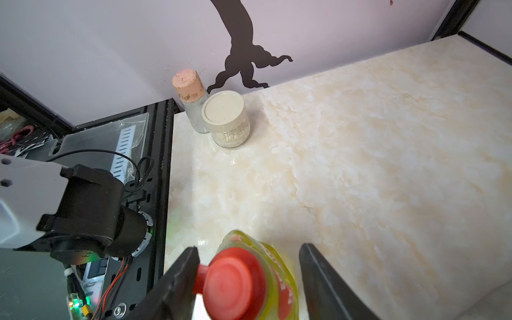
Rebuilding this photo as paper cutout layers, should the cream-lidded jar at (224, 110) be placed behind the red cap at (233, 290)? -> Yes.
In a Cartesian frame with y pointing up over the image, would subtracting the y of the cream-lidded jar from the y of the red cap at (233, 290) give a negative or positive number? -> Negative.
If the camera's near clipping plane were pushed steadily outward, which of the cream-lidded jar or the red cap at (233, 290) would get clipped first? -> The red cap.
